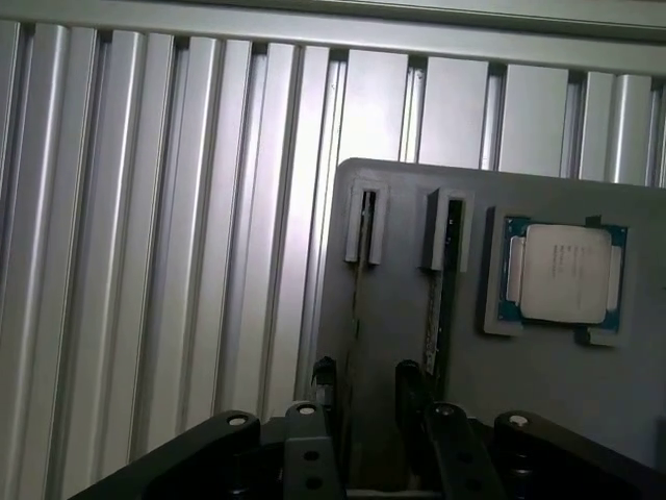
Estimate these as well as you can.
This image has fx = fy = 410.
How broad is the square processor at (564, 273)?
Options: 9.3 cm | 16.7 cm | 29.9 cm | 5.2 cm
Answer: 5.2 cm
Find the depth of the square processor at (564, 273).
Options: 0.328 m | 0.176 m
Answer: 0.176 m
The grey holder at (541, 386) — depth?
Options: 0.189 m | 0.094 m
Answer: 0.189 m
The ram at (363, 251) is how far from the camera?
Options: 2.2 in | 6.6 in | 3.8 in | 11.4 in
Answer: 6.6 in
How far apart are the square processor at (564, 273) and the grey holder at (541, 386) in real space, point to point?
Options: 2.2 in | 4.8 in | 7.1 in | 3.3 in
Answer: 2.2 in
